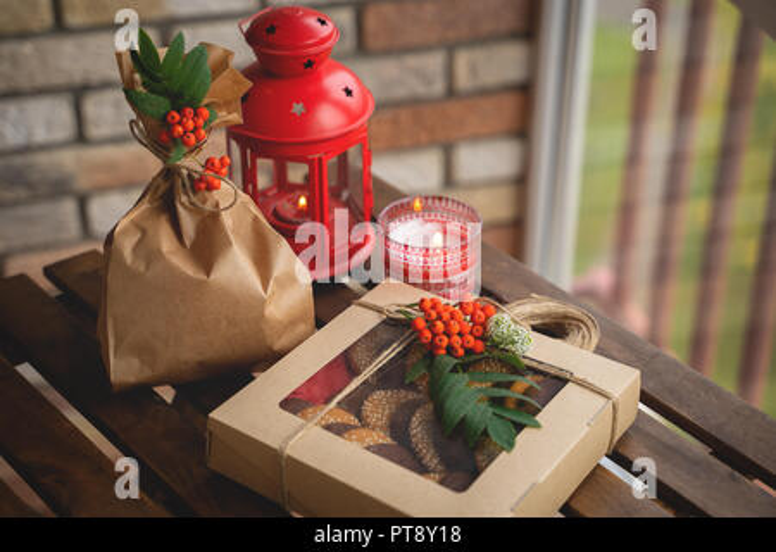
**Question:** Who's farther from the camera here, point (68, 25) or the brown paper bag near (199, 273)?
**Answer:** point (68, 25)

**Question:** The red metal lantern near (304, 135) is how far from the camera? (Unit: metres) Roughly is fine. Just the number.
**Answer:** 0.98

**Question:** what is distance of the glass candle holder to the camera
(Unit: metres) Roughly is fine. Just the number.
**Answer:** 1.02

